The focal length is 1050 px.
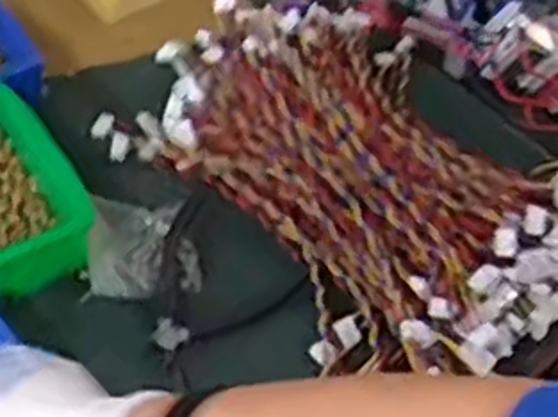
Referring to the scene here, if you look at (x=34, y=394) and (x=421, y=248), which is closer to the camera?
(x=34, y=394)

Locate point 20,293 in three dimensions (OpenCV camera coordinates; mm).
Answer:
(-200, 65, 817)

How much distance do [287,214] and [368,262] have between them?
0.278 ft

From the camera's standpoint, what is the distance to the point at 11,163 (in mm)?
894

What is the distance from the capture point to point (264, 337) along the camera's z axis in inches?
32.35

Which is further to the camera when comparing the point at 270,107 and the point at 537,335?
the point at 270,107

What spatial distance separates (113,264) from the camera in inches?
32.70

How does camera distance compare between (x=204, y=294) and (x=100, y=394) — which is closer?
(x=100, y=394)

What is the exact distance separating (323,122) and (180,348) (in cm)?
23.0

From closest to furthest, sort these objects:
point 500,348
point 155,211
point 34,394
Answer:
point 34,394 < point 500,348 < point 155,211

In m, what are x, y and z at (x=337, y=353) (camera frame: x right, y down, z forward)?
(0.046, 0.113, 0.824)

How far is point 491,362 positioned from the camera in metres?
0.792

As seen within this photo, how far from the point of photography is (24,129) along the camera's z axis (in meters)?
0.875

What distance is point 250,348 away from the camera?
2.686 feet

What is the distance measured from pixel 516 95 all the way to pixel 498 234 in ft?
0.905

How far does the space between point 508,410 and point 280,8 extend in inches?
26.45

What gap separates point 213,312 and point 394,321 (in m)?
0.142

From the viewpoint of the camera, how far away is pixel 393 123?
2.998 feet

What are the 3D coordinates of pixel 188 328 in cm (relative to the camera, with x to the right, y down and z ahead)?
(-7.1, 9.3, 82.2)

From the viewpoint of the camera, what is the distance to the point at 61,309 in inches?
32.76

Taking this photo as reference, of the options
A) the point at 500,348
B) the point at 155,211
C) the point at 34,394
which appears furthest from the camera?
the point at 155,211

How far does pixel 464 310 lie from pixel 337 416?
0.415m

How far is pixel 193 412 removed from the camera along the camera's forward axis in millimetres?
467
